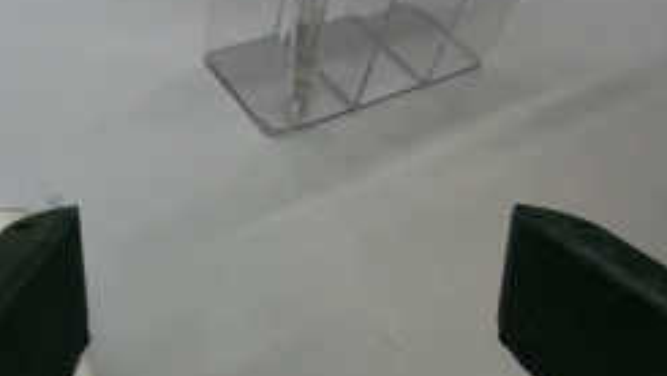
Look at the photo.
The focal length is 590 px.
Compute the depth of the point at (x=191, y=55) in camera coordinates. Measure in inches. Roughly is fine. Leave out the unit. 10
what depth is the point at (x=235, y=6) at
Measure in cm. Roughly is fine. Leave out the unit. 22
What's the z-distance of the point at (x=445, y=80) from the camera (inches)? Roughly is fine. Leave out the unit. 11
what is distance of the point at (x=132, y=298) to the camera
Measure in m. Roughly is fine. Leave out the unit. 0.17
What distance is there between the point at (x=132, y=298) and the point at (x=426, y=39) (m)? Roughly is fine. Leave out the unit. 0.16
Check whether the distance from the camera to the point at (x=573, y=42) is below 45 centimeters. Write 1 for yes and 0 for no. 1
